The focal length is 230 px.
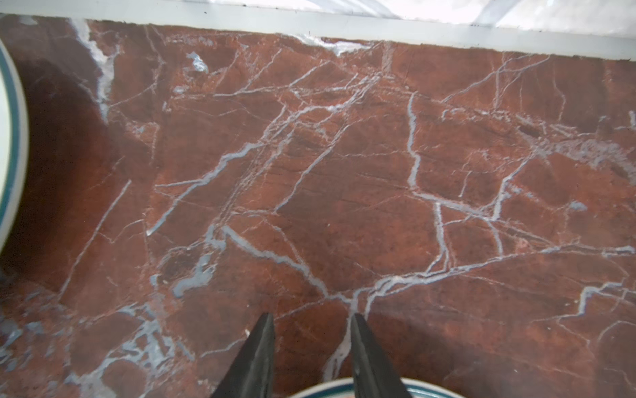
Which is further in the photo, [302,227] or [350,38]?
[350,38]

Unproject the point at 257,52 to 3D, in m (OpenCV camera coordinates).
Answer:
(-0.036, -0.080, 0.132)

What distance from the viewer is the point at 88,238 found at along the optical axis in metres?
0.11

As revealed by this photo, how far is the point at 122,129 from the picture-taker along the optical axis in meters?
0.12

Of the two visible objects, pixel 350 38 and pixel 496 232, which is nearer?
pixel 496 232

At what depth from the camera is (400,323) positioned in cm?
11.2

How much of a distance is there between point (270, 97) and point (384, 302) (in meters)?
0.12

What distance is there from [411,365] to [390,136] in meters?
0.11

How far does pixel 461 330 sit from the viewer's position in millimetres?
112

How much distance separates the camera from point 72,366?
4.03 inches

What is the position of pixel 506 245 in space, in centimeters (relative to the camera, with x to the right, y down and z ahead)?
(9.8, 2.3, 12.0)

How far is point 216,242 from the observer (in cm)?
11.4

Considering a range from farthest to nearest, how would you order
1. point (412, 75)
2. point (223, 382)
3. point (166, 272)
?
point (412, 75) → point (166, 272) → point (223, 382)

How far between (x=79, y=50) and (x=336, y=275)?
185 millimetres

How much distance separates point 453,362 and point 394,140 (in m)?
0.11

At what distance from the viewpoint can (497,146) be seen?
0.13 metres

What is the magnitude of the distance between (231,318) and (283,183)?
2.61 inches

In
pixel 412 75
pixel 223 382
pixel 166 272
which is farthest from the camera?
pixel 412 75

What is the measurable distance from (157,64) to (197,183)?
7.1 cm

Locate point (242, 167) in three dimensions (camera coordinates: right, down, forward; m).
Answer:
(-0.040, -0.015, 0.121)

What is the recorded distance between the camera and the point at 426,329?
0.11m

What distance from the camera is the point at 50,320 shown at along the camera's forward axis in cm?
10.5
